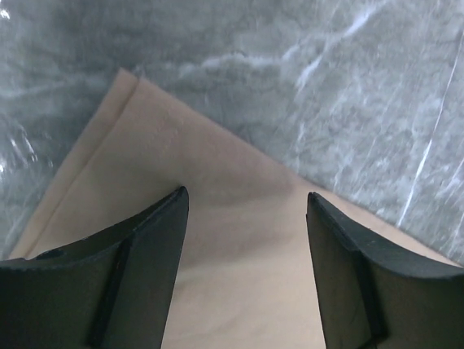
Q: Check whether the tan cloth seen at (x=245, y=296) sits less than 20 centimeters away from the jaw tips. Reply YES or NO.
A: YES
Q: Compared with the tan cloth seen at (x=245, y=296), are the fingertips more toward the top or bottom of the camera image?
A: top
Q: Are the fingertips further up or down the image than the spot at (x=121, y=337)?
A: up
